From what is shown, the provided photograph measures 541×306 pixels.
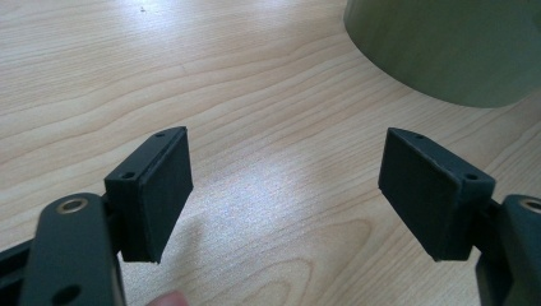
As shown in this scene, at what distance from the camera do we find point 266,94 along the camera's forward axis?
17.3 cm

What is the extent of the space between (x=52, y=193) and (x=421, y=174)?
0.15m

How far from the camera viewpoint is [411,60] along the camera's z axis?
0.18 m

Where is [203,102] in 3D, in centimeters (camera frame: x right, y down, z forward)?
(-3.9, -3.0, 16.3)

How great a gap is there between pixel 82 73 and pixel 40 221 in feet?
0.43

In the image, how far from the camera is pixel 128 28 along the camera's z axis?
7.55 inches

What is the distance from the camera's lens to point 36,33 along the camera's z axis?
17.6cm

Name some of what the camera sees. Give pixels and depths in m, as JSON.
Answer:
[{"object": "bucket", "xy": [447, 43], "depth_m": 0.166}]

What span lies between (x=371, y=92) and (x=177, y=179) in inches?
5.82

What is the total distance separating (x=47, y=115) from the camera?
0.14m

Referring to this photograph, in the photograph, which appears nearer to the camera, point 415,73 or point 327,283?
point 327,283

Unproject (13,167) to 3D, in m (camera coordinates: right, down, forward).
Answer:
(-0.118, 0.007, 0.126)

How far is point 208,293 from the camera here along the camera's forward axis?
0.11 m

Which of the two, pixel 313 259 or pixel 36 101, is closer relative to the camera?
pixel 313 259

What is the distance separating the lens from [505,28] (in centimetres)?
14.9

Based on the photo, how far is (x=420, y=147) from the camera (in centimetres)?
8.9

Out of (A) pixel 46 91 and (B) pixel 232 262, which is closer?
(B) pixel 232 262

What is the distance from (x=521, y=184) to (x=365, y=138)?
95 mm
